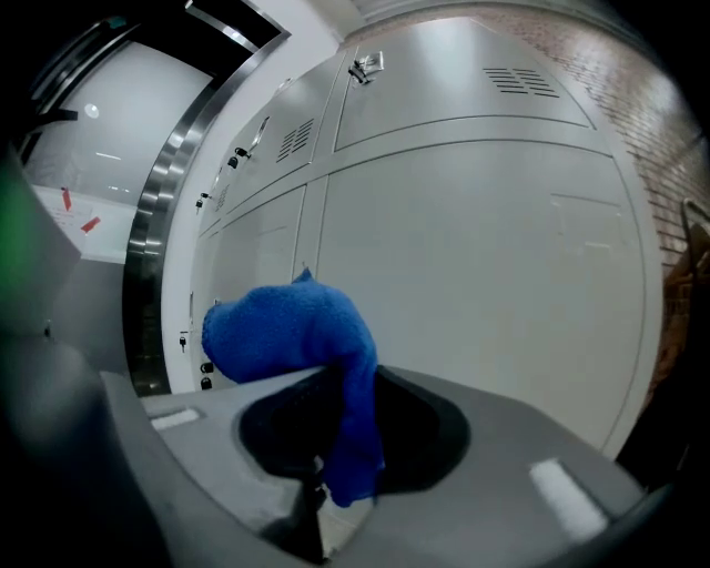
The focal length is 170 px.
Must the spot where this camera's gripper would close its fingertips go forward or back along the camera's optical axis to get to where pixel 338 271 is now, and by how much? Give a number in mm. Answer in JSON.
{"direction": "forward", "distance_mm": 31}

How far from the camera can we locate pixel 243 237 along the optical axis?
0.231 m

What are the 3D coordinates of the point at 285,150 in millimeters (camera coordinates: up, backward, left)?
(204, -207, 109)

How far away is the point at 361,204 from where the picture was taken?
0.132 meters

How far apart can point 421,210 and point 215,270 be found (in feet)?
1.262

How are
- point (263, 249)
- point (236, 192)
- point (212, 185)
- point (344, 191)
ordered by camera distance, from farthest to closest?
point (212, 185) > point (236, 192) > point (263, 249) > point (344, 191)

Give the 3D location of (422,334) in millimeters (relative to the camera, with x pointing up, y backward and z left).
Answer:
(-34, -103, -43)

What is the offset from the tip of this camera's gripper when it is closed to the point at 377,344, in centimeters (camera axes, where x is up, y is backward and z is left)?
(0.8, -1.1, -2.2)

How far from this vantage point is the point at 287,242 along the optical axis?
0.173 metres

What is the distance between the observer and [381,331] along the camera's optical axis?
117 mm

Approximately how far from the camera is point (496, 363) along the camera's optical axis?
79 millimetres

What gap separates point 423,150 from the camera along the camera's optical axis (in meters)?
0.109

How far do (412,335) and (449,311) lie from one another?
0.096 feet

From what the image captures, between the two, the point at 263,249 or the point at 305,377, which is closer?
the point at 305,377

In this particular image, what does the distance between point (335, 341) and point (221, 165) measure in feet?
2.460

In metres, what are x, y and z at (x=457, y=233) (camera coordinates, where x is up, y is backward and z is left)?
(0.032, -0.096, -0.065)

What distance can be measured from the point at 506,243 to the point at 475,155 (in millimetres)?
70

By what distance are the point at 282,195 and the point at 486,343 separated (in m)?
0.252

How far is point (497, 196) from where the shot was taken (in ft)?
0.274

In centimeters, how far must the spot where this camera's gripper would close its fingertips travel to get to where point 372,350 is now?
2.0

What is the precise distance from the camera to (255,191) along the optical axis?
23.3 cm

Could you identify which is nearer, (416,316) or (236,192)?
(416,316)

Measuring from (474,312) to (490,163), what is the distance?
10.5cm

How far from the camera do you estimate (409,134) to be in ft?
0.376

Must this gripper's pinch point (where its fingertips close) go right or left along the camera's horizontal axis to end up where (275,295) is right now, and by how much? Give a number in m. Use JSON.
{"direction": "left", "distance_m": 0.043}

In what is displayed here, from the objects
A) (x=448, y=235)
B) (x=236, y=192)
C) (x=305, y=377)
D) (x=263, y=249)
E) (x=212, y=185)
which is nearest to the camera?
(x=305, y=377)
